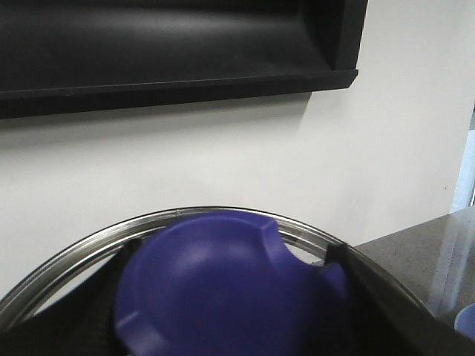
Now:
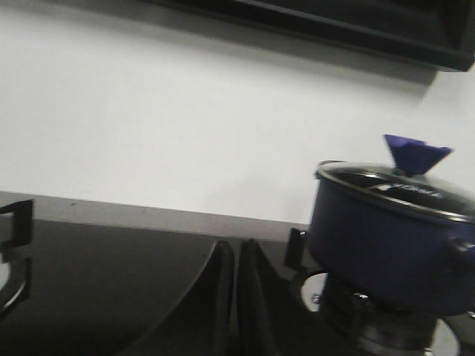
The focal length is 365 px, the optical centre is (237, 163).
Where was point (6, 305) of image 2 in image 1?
out of view
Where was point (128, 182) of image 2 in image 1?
out of view
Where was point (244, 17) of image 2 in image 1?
[1, 117]
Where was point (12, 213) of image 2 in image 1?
out of view
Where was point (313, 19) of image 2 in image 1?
[123, 89]
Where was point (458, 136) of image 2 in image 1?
[348, 145]
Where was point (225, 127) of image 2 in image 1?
[51, 241]
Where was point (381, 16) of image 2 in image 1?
[226, 47]
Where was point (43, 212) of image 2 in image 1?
out of view
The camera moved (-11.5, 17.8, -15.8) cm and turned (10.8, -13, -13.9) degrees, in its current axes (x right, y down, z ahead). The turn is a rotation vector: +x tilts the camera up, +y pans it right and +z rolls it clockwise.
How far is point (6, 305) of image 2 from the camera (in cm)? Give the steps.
Match in image 1: out of view, so can't triangulate
Depth by eye ≈ 30.9 cm
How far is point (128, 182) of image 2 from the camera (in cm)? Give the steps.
Match in image 1: out of view, so can't triangulate
Depth by eye ≈ 57.1 cm
